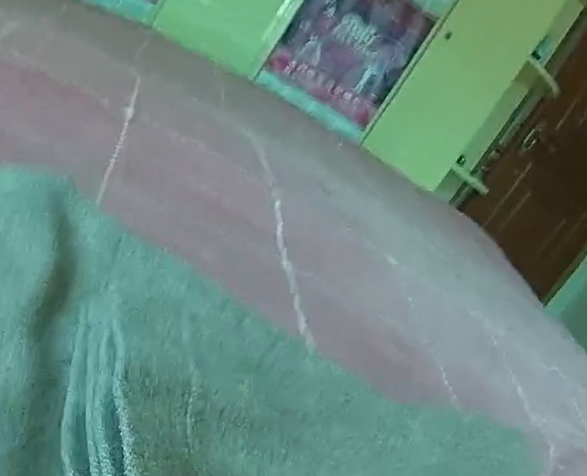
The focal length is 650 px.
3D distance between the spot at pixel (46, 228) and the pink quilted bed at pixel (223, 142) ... 39.4 centimetres
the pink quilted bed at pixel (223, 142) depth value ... 63.2 centimetres
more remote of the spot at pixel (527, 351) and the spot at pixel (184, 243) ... the spot at pixel (527, 351)
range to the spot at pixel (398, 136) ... 207.6 centimetres
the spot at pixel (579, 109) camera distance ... 259.0 centimetres
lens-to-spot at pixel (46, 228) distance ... 25.0 centimetres
